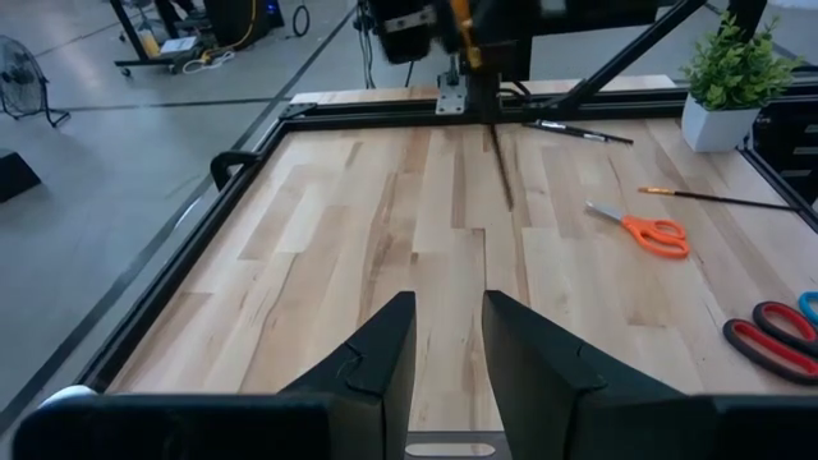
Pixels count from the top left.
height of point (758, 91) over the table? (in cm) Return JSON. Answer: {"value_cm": 9.6}
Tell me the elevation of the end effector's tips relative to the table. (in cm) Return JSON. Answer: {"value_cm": 25.6}
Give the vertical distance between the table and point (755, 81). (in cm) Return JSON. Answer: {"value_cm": 10.5}
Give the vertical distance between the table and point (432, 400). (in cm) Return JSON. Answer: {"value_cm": 0.0}
